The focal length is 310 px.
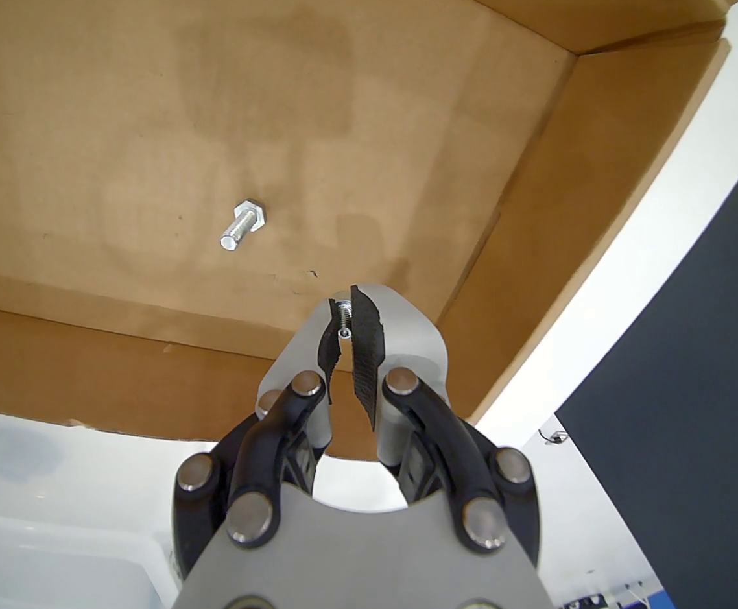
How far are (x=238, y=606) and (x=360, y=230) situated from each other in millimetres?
144

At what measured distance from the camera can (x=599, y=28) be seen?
10.3 centimetres

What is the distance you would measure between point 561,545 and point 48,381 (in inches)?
160.59

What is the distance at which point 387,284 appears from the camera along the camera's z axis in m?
0.18

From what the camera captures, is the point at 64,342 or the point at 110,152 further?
the point at 64,342

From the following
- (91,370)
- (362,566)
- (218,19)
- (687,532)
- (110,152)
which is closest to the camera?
(362,566)

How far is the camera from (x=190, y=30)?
0.11 meters

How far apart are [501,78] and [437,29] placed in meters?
0.03

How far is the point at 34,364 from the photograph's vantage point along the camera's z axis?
14.9 cm

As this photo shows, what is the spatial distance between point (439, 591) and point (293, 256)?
0.15 metres

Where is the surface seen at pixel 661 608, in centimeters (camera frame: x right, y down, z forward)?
(404.2, 417.9, 364.9)

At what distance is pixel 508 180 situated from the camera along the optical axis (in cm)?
15.3

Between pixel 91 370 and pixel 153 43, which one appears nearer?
pixel 153 43

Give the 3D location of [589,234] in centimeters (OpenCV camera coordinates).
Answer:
(7.7, -2.5, 10.7)

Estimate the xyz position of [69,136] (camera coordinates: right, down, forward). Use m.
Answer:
(-0.129, -0.072, 0.127)

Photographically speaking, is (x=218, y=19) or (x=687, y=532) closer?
(x=218, y=19)

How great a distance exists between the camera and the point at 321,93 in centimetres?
12.8

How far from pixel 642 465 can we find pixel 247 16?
98.3cm

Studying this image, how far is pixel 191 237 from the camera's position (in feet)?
0.51

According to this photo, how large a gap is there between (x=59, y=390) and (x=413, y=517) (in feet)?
0.59

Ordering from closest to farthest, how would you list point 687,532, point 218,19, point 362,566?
point 362,566 → point 218,19 → point 687,532

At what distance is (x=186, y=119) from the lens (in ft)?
0.42

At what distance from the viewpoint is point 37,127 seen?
4.84 inches
